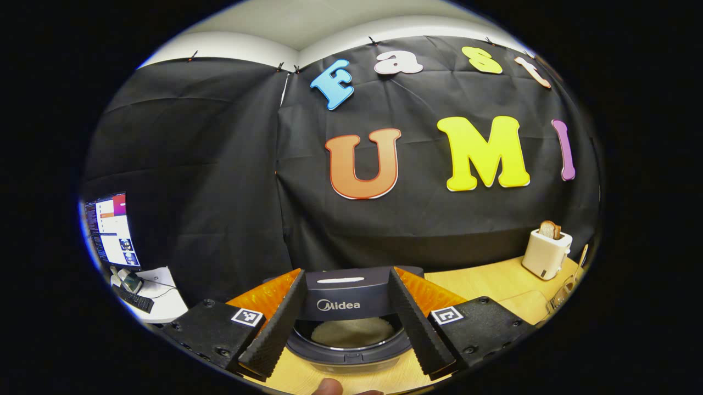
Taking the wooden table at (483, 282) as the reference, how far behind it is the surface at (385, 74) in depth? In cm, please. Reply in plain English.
The depth gap between the wooden table at (483, 282) and the farther surface at (385, 74) is 18.5 cm.
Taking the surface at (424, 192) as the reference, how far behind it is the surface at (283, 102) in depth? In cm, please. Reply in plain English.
The depth gap between the surface at (424, 192) and the farther surface at (283, 102) is 22.4 cm.
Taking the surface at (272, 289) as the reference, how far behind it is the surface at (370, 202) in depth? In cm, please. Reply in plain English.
The depth gap between the surface at (272, 289) and the farther surface at (370, 202) is 53.4 cm.
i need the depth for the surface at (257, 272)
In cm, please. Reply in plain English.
The surface at (257, 272) is at a depth of 64.8 cm.
